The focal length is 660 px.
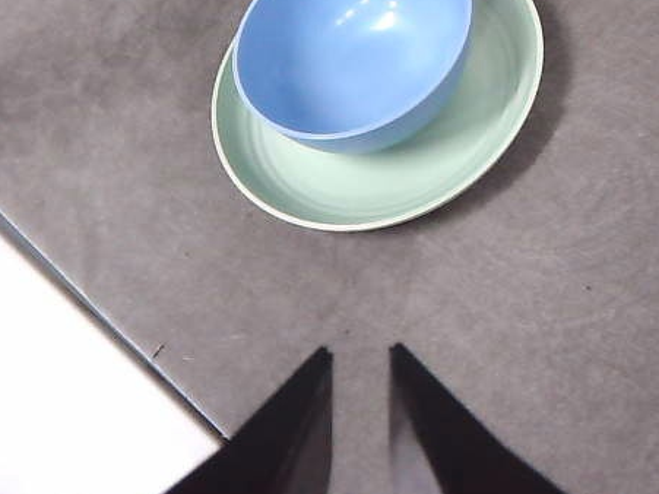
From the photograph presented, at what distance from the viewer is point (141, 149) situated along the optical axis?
45.0 centimetres

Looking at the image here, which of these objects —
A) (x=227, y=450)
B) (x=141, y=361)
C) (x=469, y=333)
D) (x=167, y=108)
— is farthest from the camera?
(x=167, y=108)

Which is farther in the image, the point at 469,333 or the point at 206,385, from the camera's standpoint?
the point at 206,385

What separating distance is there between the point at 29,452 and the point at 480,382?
0.842ft

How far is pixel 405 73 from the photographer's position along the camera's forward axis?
383mm

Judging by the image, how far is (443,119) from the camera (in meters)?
0.365

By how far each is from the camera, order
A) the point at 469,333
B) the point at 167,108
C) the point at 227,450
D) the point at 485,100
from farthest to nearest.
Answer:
the point at 167,108 → the point at 485,100 → the point at 469,333 → the point at 227,450

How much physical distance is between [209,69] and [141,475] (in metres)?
0.262

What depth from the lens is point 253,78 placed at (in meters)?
0.370

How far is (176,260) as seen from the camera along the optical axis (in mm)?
406

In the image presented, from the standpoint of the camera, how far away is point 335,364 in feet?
1.136

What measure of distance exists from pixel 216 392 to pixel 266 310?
0.051m

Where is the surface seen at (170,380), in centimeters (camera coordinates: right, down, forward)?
(-8.9, 7.4, 37.8)

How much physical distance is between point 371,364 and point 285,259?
82mm

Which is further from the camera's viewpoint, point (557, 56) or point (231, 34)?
point (231, 34)

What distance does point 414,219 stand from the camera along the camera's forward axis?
360 millimetres

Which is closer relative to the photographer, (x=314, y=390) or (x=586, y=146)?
(x=314, y=390)

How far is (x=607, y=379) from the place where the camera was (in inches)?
11.71

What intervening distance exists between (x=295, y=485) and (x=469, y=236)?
10.68 inches

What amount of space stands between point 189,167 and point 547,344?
9.75 inches

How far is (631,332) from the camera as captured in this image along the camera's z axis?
0.300 m

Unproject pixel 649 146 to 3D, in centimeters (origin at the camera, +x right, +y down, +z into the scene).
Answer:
(16.2, -5.1, 32.7)

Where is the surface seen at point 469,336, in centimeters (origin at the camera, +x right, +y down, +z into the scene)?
(6.9, 4.4, 32.6)
